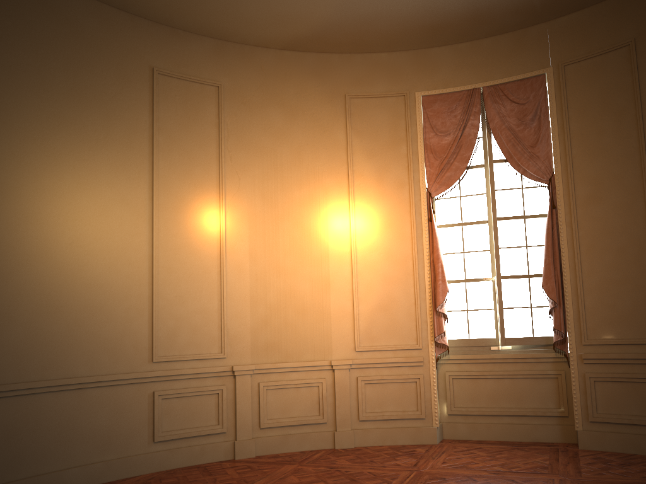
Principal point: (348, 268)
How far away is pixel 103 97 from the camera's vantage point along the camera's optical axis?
504 cm

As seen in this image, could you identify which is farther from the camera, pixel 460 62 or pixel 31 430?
pixel 460 62

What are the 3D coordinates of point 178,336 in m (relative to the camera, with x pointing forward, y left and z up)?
(5.27, 1.61, -0.64)

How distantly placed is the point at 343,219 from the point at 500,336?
204cm

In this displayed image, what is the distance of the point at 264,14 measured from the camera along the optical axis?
17.8 ft

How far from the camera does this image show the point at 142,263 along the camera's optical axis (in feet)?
16.8

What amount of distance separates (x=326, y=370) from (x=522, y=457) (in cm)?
205

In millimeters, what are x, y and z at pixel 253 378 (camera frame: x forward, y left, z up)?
(5583, 947, -1105)

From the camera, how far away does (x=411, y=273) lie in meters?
5.96

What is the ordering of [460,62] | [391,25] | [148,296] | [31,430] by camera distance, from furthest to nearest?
[460,62], [391,25], [148,296], [31,430]

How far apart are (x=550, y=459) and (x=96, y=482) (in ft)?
12.6

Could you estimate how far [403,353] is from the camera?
587 centimetres

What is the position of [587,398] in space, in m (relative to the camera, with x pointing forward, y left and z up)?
(5.27, -2.24, -1.23)

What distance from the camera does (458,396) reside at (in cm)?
597

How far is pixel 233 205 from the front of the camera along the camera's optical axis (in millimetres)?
5701

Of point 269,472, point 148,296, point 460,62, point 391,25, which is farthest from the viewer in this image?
point 460,62

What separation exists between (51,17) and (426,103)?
367 centimetres

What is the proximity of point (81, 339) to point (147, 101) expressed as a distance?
7.59 feet

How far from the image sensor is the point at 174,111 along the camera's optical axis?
550 cm

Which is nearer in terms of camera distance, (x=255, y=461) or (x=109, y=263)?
(x=109, y=263)

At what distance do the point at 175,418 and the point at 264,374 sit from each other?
941mm

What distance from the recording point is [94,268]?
482 centimetres
